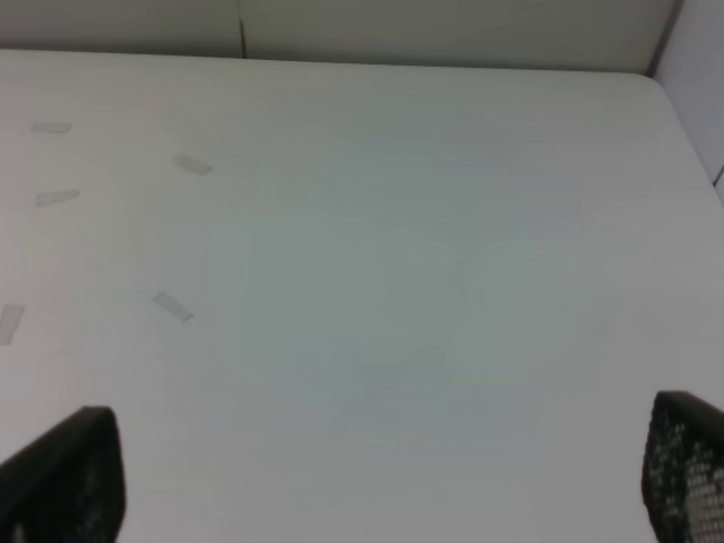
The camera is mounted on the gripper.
Q1. distance from camera to pixel (311, 147) in inches?
A1. 23.2 inches

Q2. distance from camera to pixel (535, 37) in inches?
A2. 26.8 inches

Q3. distance from camera to pixel (626, 33) in inches?
A3. 26.7 inches

Q4. distance from camera to pixel (128, 424) in inches?
A4. 15.9 inches

Q5. distance from camera to pixel (91, 256) in inches?
A5. 19.4 inches

Q6. distance from camera to pixel (371, 258) in inches?
A6. 19.9 inches

Q7. Camera distance of pixel (540, 516) in inches?
A7. 15.0 inches

Q8. Any idea how far pixel (371, 258) is from pixel (535, 37) in inches?
A8. 12.8 inches

